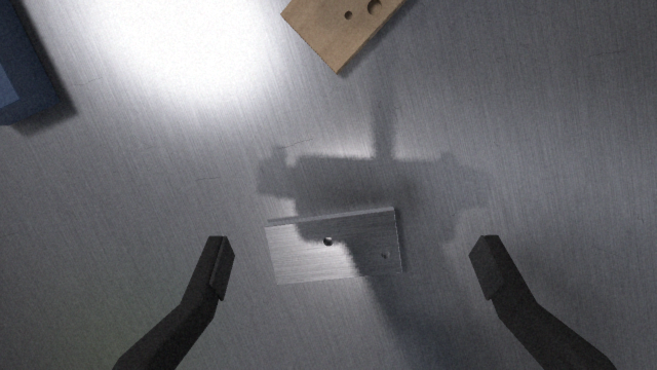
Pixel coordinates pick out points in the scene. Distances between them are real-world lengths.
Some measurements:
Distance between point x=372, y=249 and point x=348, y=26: 5.7 inches
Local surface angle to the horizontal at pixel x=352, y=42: 0 degrees
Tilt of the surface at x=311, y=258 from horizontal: 0 degrees
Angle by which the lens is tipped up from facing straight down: 14 degrees
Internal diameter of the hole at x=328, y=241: 0.3 inches
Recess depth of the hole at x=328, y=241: 0.3 inches
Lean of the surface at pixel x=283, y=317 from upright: 90 degrees
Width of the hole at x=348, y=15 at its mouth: 0.2 inches
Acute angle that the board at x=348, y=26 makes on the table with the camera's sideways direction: 45 degrees
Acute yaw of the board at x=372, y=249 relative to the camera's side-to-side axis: 10 degrees
